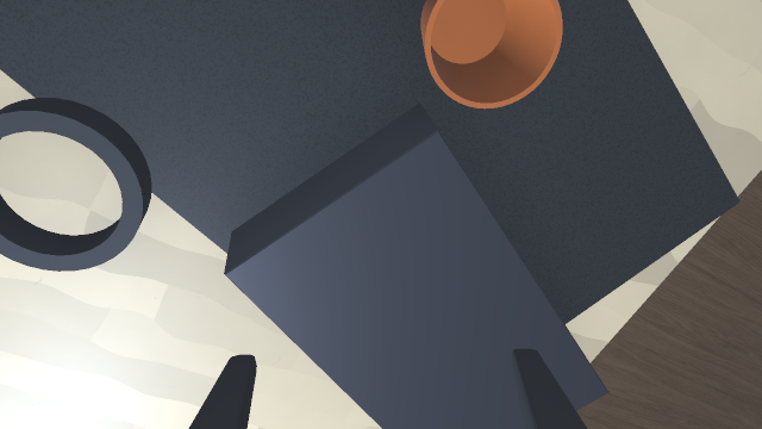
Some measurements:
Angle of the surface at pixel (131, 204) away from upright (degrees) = 90
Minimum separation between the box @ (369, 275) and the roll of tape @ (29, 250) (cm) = 5.2
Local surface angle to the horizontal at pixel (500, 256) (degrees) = 0
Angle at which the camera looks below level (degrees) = 61
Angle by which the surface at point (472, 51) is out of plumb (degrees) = 90
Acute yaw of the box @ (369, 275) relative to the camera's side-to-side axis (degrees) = 56
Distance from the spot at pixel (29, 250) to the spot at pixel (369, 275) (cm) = 19.7
